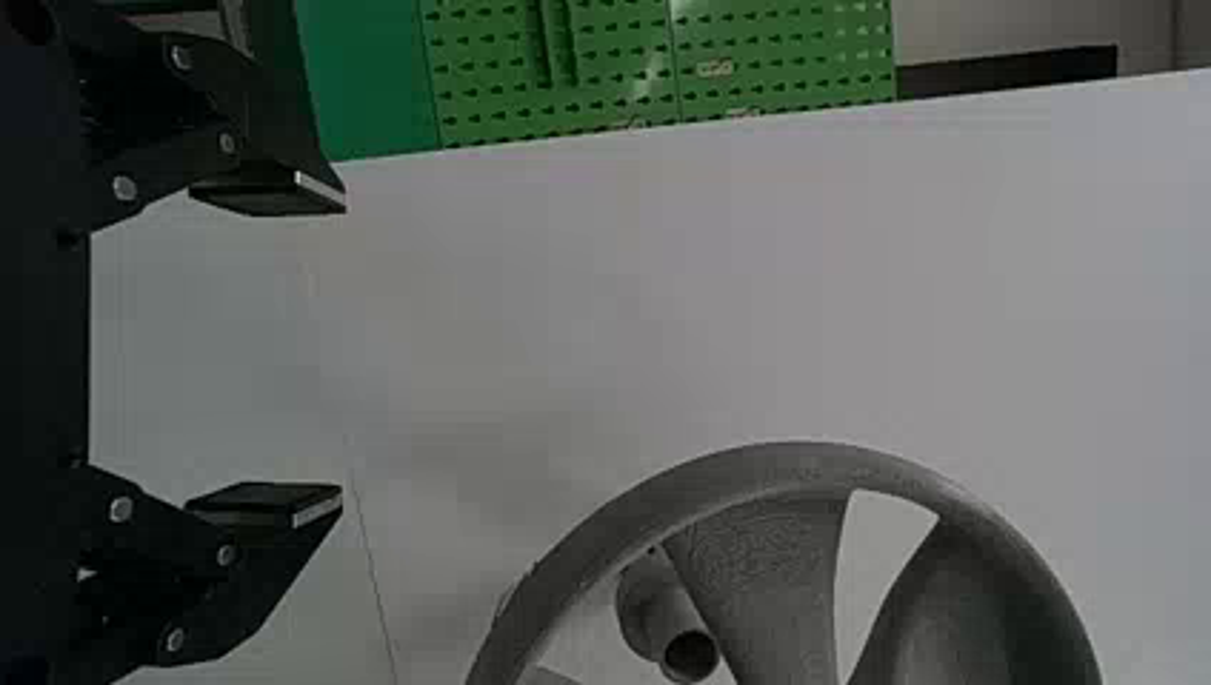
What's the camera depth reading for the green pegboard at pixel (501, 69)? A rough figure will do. Approx. 1136 mm.
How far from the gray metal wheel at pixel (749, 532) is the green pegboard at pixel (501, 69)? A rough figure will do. Approx. 1095 mm.
